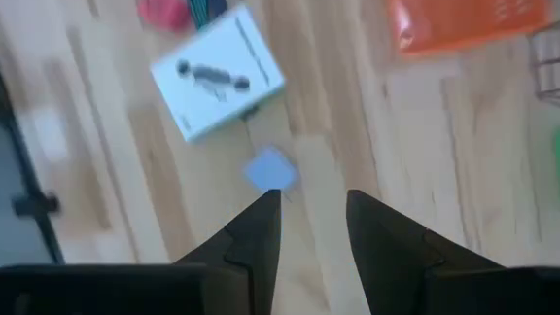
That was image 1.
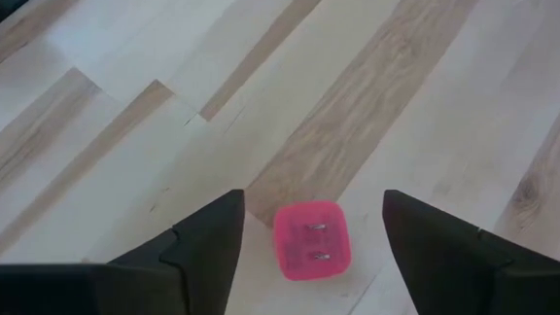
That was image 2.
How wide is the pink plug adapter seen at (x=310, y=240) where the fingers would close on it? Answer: 3 cm
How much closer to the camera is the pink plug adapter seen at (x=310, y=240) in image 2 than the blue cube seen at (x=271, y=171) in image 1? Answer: 17 cm
